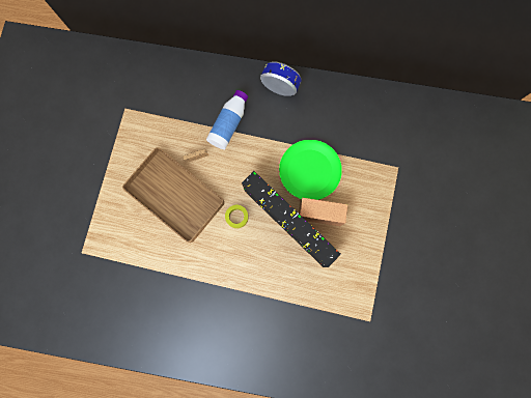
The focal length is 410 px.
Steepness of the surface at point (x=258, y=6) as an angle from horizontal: 90 degrees
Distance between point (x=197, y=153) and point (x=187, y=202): 108 millimeters
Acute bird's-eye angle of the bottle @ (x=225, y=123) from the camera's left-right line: 64 degrees
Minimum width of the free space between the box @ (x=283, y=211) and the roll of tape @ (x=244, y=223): 27 millimeters
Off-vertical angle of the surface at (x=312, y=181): 90 degrees
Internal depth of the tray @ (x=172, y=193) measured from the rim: 22 millimeters
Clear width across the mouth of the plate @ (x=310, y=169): 133 millimeters
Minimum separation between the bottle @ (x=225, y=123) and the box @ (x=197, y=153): 20 millimeters
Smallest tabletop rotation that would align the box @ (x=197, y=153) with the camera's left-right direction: 19 degrees
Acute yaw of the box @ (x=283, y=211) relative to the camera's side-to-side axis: 44 degrees
